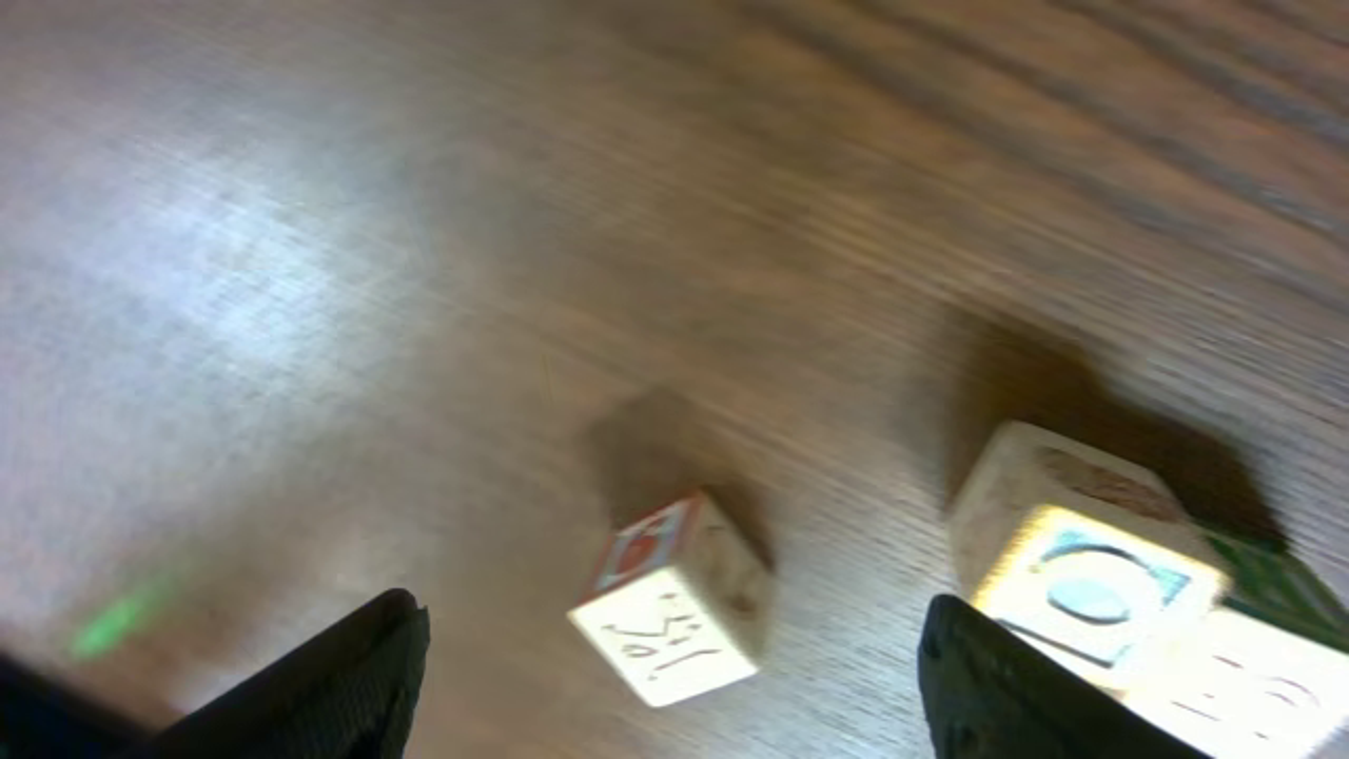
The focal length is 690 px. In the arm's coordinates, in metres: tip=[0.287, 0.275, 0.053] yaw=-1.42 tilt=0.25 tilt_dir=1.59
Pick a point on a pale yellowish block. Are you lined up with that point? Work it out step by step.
Pale yellowish block: pixel (671, 612)
Spot straight below the gripper: (738, 433)
Gap right in the picture ~ -0.007 m
Gap up in the picture ~ -0.024 m
Picture right, in the arm's axes = (cos(yaw), sin(yaw)) = (cos(-1.42), sin(-1.42)) = (0.150, -0.989)
Picture up, in the arm's axes = (-sin(yaw), cos(yaw)) = (0.989, 0.150)
Move = gap right * picture right + gap up * picture up = -0.007 * (0.150, -0.989) + (-0.024) * (0.989, 0.150) = (-0.025, 0.003) m
Target = tip + move = (0.287, 0.275) + (-0.025, 0.003) = (0.262, 0.278) m
Length of the move = sqrt((-0.025)**2 + 0.003**2) = 0.025 m
Lined up (within 0.02 m)? 0.025 >= 0.02, so no
